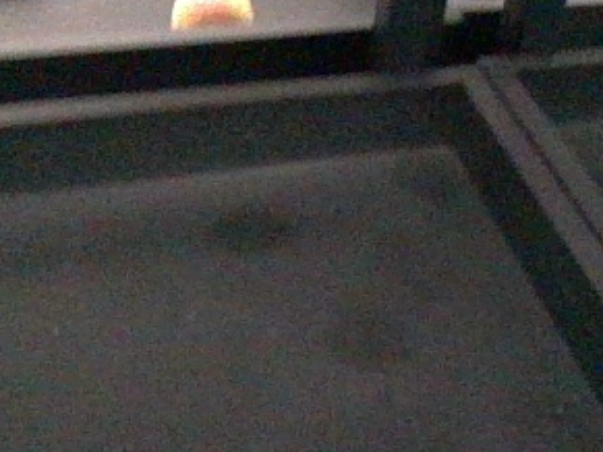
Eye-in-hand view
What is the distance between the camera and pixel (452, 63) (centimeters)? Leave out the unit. 84.9
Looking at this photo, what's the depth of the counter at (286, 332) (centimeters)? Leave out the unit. 60.1
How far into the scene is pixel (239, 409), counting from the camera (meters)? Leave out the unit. 0.551
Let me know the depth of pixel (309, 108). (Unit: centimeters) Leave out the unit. 71.8
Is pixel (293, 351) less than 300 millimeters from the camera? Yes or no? No
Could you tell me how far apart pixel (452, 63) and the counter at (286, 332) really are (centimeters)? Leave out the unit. 38.4
